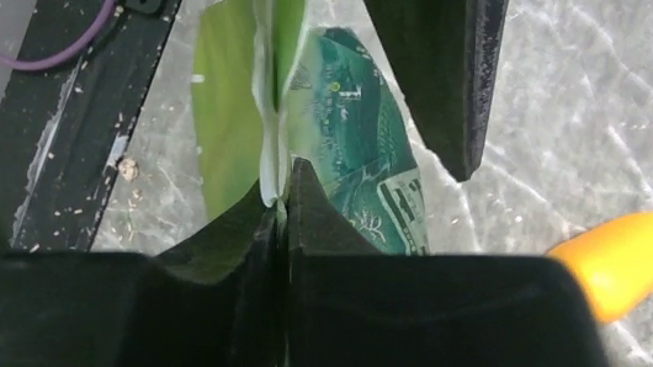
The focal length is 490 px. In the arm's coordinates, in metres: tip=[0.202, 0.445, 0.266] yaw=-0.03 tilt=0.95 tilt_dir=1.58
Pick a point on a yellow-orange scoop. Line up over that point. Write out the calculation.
Yellow-orange scoop: pixel (620, 261)
Going straight down, the gripper lands at: (319, 157)
Offset right in the image: about 0.218 m
Offset up in the image: about -0.073 m
Image right, in the arm's axes = (cos(yaw), sin(yaw)) = (cos(-0.03), sin(-0.03)) = (1.000, -0.030)
Image up, in the arm's axes = (-sin(yaw), cos(yaw)) = (0.030, 1.000)
Move = offset right * image right + offset up * image up = 0.218 * (1.000, -0.030) + (-0.073) * (0.030, 1.000) = (0.216, -0.080) m
Goal = tip + move = (0.202, 0.445) + (0.216, -0.080) = (0.418, 0.365) m
Distance to move = sqrt(0.216^2 + (-0.080)^2) = 0.230 m
Lined up before the move (within 0.02 m)? 0.230 >= 0.02, so no
